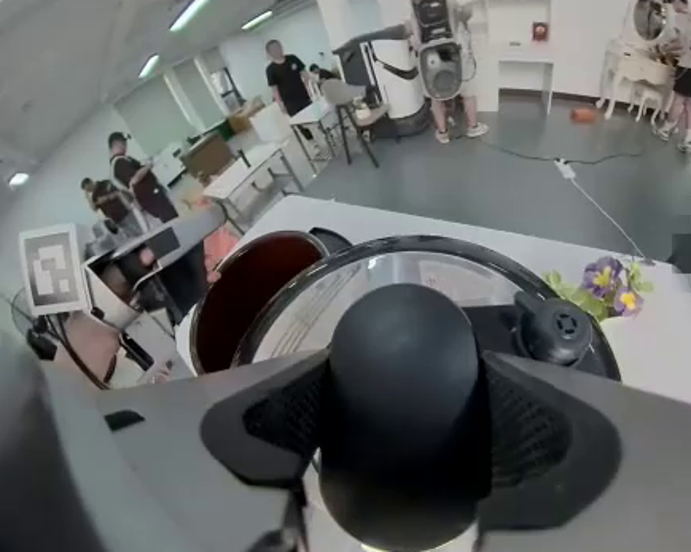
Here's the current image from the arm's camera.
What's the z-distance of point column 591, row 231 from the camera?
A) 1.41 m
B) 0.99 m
B
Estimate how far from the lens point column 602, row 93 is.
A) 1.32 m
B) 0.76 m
A
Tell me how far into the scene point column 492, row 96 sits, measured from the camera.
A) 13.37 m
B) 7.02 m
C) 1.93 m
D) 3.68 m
C
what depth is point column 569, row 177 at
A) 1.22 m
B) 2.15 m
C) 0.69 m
A
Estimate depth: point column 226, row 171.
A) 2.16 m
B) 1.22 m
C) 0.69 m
A
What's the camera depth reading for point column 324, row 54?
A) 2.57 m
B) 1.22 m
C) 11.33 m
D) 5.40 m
D
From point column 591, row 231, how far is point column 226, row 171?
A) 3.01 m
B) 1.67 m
A
